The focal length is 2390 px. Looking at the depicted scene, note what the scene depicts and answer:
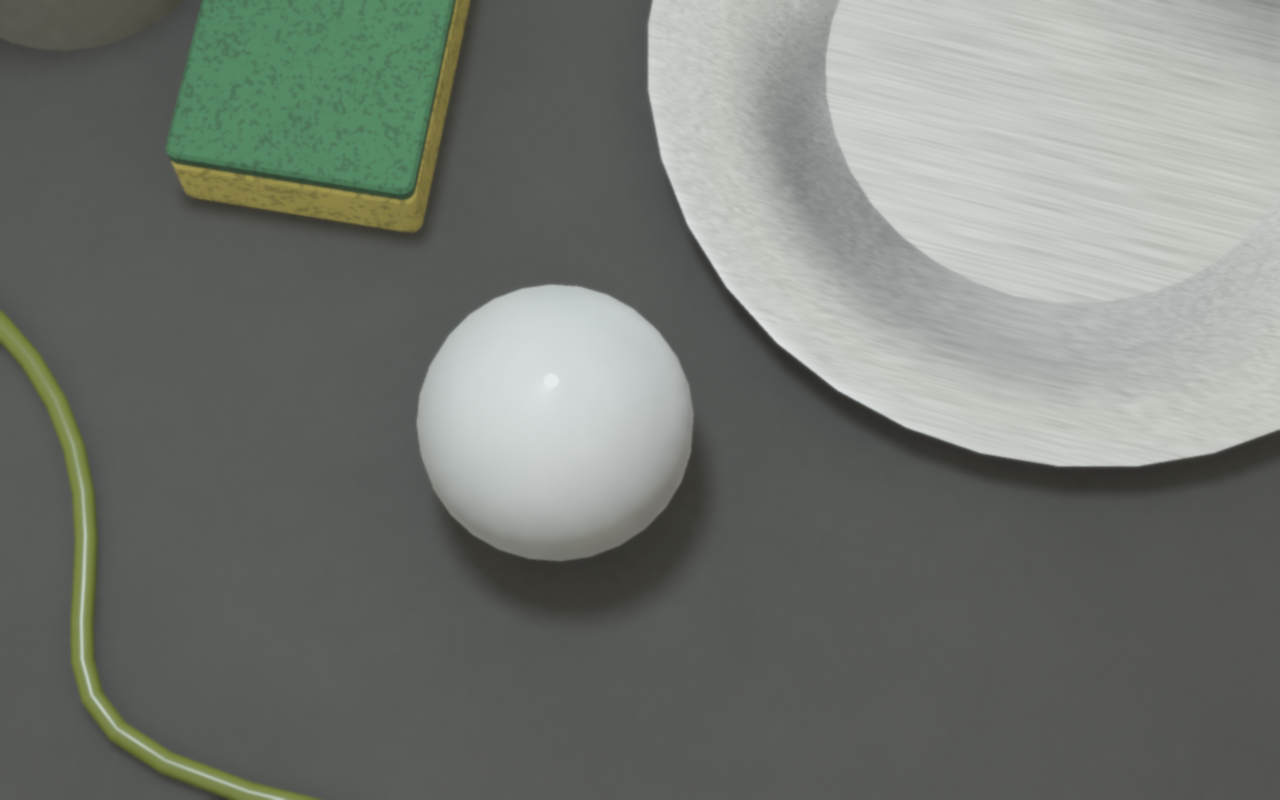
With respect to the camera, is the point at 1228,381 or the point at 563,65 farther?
the point at 563,65

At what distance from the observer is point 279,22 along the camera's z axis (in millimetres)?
616

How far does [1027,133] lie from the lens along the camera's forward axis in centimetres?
63.5

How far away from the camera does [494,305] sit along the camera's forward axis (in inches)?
22.37

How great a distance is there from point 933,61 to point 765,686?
0.175m

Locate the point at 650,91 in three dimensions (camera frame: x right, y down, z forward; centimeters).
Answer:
(0.3, -8.0, 62.4)

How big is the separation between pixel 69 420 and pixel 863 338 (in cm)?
20.3

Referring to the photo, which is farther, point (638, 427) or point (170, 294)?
point (170, 294)

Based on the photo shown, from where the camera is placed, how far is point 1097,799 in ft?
1.922

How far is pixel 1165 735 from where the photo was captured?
23.25 inches

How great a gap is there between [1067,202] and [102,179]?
0.255 meters

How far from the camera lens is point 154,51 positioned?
25.41 inches

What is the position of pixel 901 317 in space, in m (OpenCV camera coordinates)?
(0.067, -0.021, 0.612)

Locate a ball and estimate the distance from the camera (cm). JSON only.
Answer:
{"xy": [555, 423], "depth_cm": 54.6}

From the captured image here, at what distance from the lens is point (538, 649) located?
0.596 m

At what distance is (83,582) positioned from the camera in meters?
0.595

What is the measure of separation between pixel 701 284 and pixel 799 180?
37mm

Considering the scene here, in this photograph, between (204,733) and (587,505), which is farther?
(204,733)
